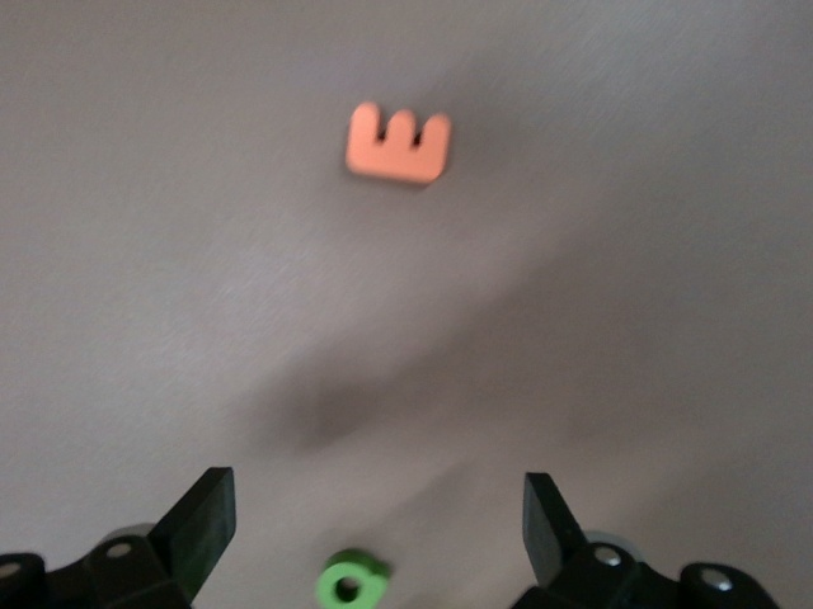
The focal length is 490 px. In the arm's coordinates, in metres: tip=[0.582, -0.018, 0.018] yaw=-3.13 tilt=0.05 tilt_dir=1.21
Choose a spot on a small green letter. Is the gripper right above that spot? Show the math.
Small green letter: at (352, 582)
Going straight down, the gripper lands at: (385, 461)
Gap right in the image ≈ -0.015 m
Gap up in the image ≈ -0.053 m
Image right, in the arm's axes = (cos(yaw), sin(yaw)) = (cos(-3.13), sin(-3.13)) = (-1.000, -0.012)
Image up, in the arm's axes = (-sin(yaw), cos(yaw)) = (0.012, -1.000)
Move = gap right × image right + gap up × image up = -0.015 × (-1.000, -0.012) + (-0.053) × (0.012, -1.000) = (0.014, 0.053) m
Goal = tip + move = (0.582, -0.018) + (0.014, 0.053) = (0.596, 0.035) m
Distance to move = √(0.014² + 0.053²) = 0.055 m
Lined up (within 0.02 m)? 0.055 ≥ 0.02, so no
